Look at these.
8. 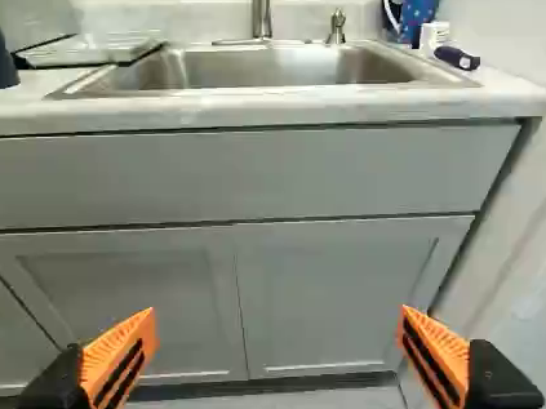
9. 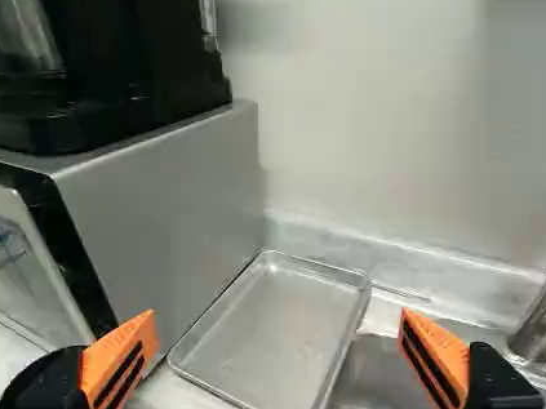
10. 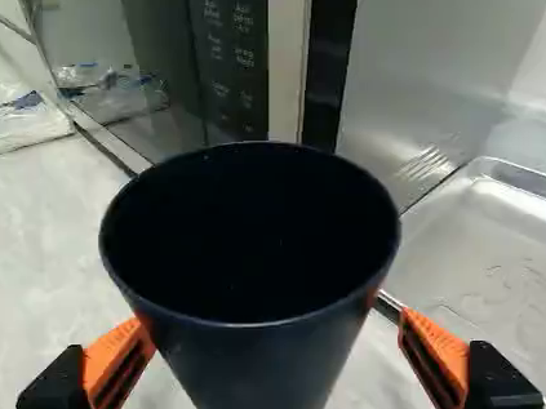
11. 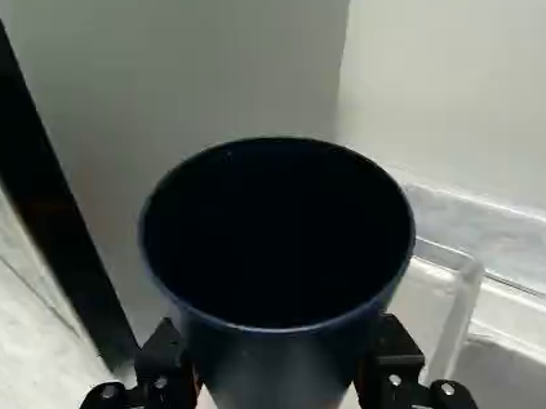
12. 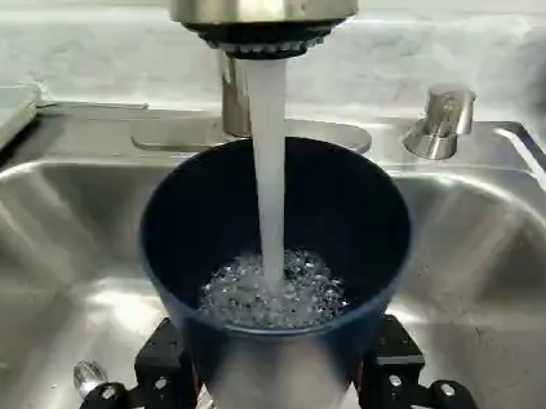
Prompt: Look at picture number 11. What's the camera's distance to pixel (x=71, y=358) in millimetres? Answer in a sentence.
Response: Looking through the camera, pixel (x=71, y=358) is about 288 millimetres away.

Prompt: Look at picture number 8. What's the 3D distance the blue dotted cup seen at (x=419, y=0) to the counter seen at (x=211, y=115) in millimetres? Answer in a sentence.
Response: The estimated distance from the counter seen at (x=211, y=115) to the blue dotted cup seen at (x=419, y=0) is 597 millimetres.

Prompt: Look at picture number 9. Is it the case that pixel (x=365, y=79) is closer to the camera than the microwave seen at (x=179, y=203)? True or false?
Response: false

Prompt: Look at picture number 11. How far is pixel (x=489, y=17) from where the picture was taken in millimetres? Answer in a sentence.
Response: The z-distance from the camera to pixel (x=489, y=17) is 351 millimetres.

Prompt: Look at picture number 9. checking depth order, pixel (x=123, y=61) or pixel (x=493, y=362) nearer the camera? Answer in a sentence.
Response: Pixel (x=123, y=61) and pixel (x=493, y=362) differ in depth, and the closer of them is pixel (x=493, y=362).

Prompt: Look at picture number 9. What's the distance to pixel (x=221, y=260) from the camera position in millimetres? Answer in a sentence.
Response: The depth of pixel (x=221, y=260) is 504 millimetres.

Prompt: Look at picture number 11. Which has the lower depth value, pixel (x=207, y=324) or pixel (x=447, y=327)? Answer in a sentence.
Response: The nearer to the camera, of pixel (x=207, y=324) and pixel (x=447, y=327), is pixel (x=207, y=324).

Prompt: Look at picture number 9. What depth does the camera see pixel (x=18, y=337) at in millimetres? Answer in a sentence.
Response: Relative to the camera, pixel (x=18, y=337) sits at a depth of 466 millimetres.

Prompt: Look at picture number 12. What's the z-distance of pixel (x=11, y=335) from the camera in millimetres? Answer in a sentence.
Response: From the lens, pixel (x=11, y=335) is about 311 millimetres away.

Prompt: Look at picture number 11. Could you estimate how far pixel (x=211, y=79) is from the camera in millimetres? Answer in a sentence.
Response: Pixel (x=211, y=79) has a depth from the camera of 238 millimetres.

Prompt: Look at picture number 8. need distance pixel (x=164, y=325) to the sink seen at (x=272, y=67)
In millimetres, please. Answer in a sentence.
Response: Pixel (x=164, y=325) and the sink seen at (x=272, y=67) are 651 millimetres apart.

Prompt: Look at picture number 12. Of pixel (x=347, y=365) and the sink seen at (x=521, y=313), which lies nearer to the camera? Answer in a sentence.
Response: Between pixel (x=347, y=365) and the sink seen at (x=521, y=313), the one closer to the camera is pixel (x=347, y=365).

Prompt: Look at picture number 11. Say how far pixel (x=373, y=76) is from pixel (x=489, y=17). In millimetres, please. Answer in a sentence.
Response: Pixel (x=489, y=17) lies at a distance from pixel (x=373, y=76) of about 135 millimetres.

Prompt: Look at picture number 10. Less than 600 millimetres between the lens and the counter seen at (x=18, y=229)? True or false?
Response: true

